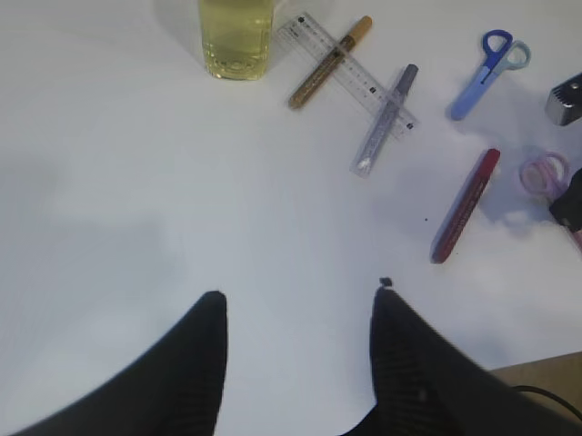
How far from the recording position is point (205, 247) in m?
0.385

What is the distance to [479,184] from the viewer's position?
1.387ft

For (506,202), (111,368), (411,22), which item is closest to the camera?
(111,368)

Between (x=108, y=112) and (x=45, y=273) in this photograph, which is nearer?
(x=45, y=273)

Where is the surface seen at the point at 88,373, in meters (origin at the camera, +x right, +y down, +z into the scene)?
(-0.157, 0.132, 0.348)

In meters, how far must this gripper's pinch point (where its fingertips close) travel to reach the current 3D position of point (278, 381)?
0.269

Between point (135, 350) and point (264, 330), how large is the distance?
0.102 metres

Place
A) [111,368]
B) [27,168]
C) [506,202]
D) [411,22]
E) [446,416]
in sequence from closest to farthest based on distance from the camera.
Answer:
1. [446,416]
2. [111,368]
3. [27,168]
4. [506,202]
5. [411,22]

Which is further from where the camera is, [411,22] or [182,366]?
[411,22]

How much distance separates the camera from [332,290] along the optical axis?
1.276 ft

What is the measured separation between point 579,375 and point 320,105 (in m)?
0.350

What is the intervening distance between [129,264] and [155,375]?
0.317 m

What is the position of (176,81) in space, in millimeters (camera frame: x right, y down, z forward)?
(-108, -115, 423)

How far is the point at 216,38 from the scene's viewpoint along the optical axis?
0.374m

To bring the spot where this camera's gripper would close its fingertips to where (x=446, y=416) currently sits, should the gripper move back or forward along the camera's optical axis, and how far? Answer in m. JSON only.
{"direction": "back", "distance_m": 0.053}

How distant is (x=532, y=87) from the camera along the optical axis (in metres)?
0.471

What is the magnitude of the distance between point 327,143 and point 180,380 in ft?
1.190

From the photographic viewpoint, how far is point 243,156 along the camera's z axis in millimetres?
411

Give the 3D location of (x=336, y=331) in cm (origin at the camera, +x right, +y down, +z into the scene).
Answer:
(3.8, 10.9, 38.0)

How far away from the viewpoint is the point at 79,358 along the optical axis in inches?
13.80

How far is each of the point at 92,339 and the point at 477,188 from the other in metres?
0.359

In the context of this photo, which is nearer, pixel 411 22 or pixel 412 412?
pixel 412 412

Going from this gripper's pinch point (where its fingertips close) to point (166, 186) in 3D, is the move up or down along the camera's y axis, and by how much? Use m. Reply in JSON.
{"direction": "up", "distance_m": 0.047}

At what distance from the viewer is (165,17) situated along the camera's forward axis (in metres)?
0.439

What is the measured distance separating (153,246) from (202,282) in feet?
0.171

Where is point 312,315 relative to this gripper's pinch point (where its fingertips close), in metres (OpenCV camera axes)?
(0.015, 0.064, 0.261)

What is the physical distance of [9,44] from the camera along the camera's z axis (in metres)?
0.413
